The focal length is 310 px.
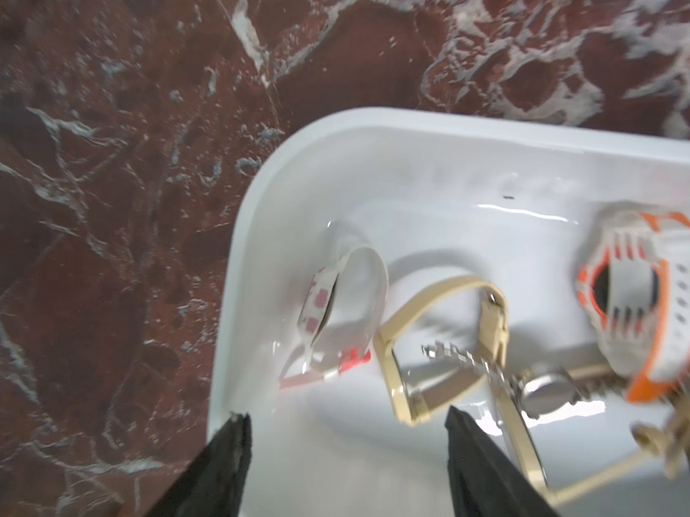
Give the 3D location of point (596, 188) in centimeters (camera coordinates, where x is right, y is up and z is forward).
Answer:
(9.5, 2.5, 11.6)

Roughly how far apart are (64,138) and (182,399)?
0.179 m

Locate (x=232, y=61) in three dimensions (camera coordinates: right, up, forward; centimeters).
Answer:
(-6.5, 10.7, 17.7)

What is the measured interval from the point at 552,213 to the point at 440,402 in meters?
0.099

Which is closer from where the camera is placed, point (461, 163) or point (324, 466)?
point (461, 163)

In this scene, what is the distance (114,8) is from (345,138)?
0.651 feet

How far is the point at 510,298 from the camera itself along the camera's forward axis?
0.153m

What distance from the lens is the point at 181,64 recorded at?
0.184 m

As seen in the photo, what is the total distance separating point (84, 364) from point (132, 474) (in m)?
0.077

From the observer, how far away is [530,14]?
145mm

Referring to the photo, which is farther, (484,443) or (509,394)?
(509,394)

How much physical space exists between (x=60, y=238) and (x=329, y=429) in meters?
0.214

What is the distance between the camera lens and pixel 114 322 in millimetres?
207

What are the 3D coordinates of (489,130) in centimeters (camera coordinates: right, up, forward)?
(4.4, 3.6, 9.2)

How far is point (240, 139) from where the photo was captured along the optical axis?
18.0cm

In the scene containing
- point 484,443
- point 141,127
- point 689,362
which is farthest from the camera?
point 141,127

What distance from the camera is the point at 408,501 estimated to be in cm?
14.4

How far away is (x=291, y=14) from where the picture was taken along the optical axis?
0.168 metres

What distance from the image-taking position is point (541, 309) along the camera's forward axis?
0.495 feet

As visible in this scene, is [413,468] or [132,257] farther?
[132,257]

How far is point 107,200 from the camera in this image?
0.201 meters

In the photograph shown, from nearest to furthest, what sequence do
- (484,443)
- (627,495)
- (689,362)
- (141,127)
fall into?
1. (484,443)
2. (689,362)
3. (627,495)
4. (141,127)

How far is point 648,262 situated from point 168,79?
25.5 cm
